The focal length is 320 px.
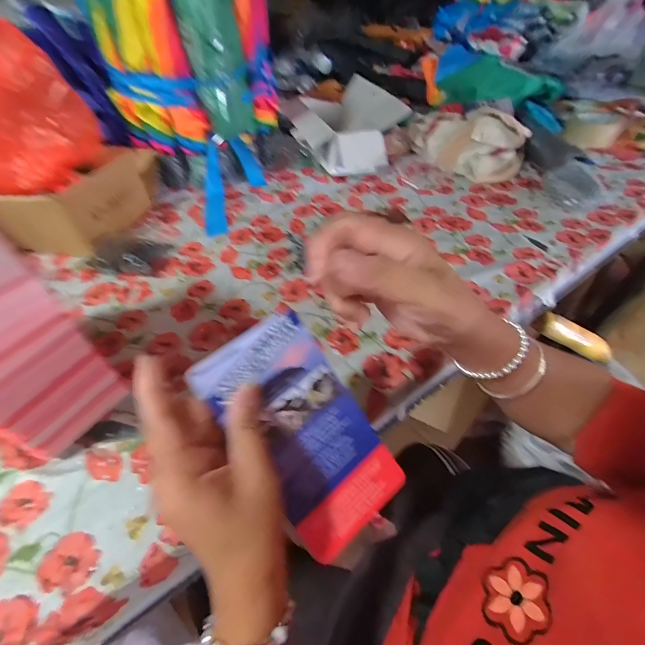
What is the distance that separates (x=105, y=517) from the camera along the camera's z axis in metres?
0.263

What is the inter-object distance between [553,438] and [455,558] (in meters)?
0.140

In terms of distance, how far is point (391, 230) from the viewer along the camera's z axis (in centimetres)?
17.9

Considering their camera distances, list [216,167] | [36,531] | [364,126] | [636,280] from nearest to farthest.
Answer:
1. [36,531]
2. [216,167]
3. [364,126]
4. [636,280]

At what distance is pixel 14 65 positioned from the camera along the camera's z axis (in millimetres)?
456

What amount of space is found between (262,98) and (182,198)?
0.249 meters

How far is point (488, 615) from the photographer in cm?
18.7

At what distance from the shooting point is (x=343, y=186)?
2.128 feet

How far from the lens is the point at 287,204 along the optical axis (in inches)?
23.89

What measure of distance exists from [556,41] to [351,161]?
0.839 metres

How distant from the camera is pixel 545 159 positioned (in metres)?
0.641

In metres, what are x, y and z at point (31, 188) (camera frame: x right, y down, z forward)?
(-0.432, -0.198, 0.471)

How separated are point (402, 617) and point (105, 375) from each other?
339 millimetres

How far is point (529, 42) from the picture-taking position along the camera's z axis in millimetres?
992

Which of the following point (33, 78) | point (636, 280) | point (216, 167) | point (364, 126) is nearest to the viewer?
point (33, 78)

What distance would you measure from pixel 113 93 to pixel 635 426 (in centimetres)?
83.9

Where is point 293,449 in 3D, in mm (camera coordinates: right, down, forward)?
(-22, 93, 233)

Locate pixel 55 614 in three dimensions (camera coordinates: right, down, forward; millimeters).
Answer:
(-189, 207, 222)

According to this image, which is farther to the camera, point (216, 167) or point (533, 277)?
point (216, 167)

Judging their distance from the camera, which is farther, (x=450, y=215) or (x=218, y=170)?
(x=218, y=170)

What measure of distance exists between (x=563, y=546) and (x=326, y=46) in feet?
3.971

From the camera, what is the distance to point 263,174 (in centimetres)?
70.0

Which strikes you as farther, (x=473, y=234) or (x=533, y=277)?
(x=473, y=234)
